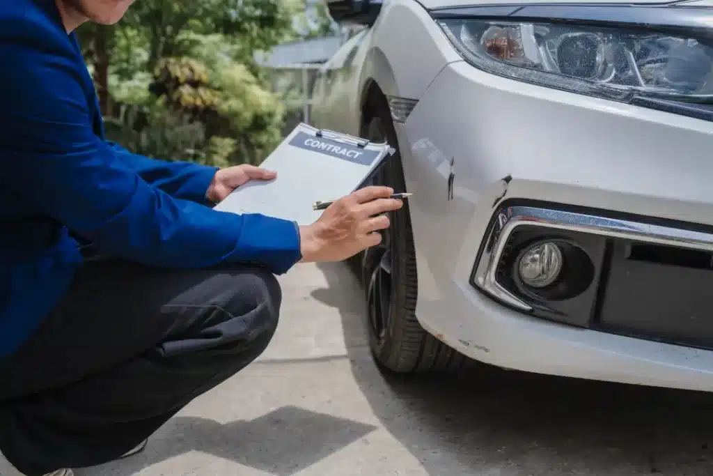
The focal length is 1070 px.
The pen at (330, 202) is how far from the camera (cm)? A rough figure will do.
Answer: roughly 153 cm
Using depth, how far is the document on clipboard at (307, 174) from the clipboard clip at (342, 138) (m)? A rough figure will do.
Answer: roughly 0.09 m
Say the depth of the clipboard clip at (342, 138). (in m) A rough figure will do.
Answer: roughly 1.67 m
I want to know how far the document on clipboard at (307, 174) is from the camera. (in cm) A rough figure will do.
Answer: roughly 163 cm
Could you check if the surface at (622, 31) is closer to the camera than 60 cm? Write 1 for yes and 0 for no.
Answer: 0
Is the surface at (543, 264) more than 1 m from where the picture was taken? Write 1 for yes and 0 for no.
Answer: 1
